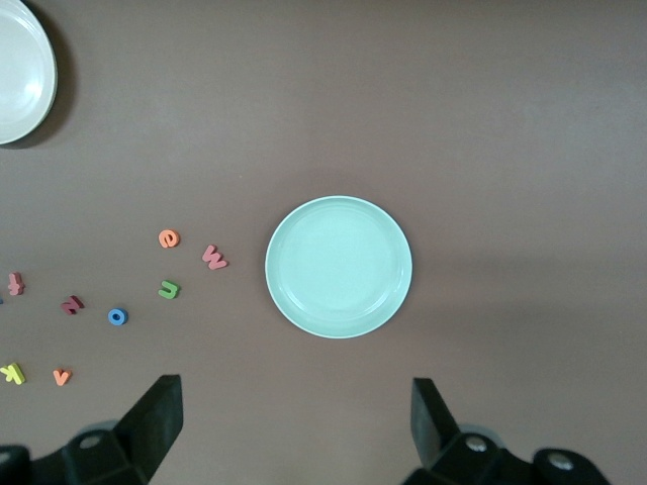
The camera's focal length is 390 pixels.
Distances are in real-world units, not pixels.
What is the distance between the point at (x=238, y=396) and the point at (x=236, y=108), measured point to point?
=> 16.6 in
What's the distance to the point at (x=26, y=32) from the camera position?
=> 20.0 in
Give me the range from the camera to the empty green plate located at (x=338, y=267).
=> 21.6 in
How far into the scene is the point at (x=236, y=108), counting from the camera?
=> 20.6 in
For this image, determine the depth of the point at (x=406, y=166).
=> 20.8 in
